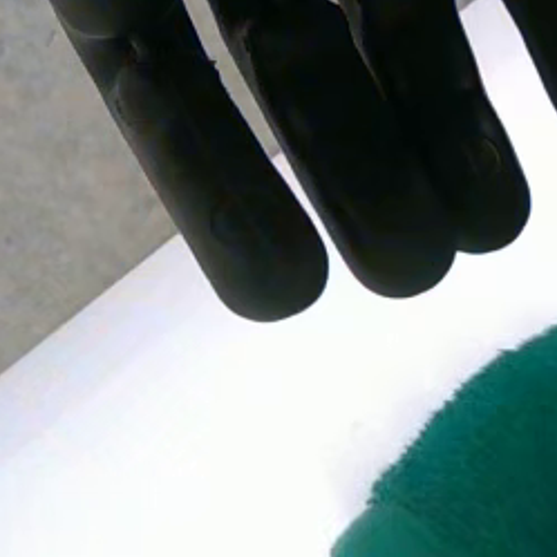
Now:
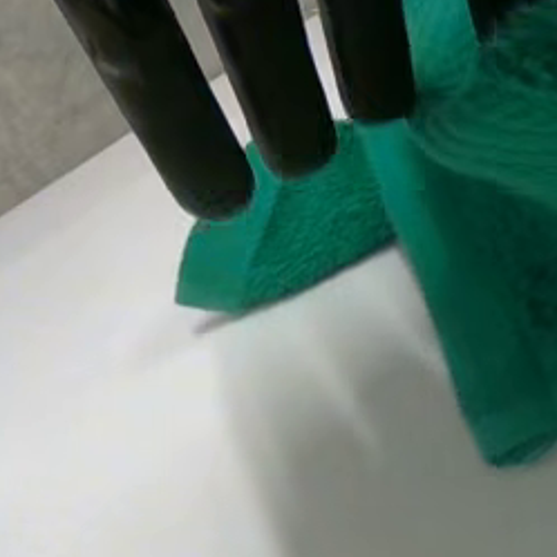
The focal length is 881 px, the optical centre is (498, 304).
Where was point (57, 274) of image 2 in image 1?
[171, 382]
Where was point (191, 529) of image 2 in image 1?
out of view
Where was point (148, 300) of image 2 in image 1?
[277, 425]
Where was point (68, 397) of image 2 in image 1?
[223, 527]
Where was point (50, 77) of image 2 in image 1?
[125, 169]
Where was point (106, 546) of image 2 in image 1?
out of view
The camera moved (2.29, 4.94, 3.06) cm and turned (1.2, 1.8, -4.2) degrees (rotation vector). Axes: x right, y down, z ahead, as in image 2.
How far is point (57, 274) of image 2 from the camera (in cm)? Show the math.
In image 1: (171, 382)
Lens distortion: small
With the camera's turn undone = (171, 382) rotated by (-1.2, -1.8, 4.2) degrees = (133, 376)
Disparity in y = 376 - 274 = 102 px
Pixels from centre = 376 - 304 = 72 px
Depth = (focal length × move down - pixels from centre × move ahead) / disparity = (881 × 4.94 - 72 × 3.06) / 102 = (4352.14 - 220.32) / 102 = 4131.82 / 102 = 40.5 cm
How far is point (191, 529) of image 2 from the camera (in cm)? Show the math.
In image 1: out of view, so can't triangulate
Estimated depth ≈ 19.2 cm
